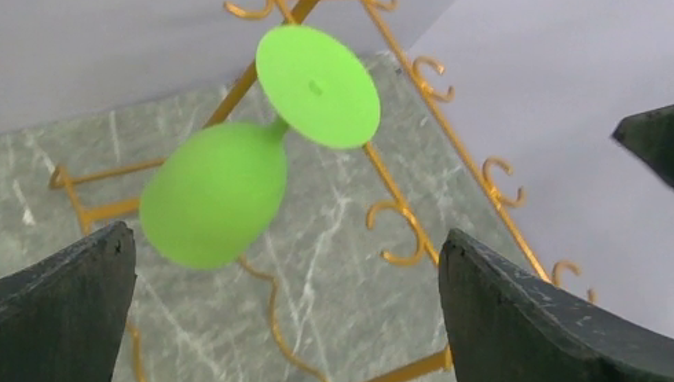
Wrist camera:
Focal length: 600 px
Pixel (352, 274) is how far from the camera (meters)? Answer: 0.71 m
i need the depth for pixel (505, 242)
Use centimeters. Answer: 90 cm
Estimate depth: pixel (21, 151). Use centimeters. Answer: 55 cm
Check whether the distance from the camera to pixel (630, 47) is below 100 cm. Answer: yes
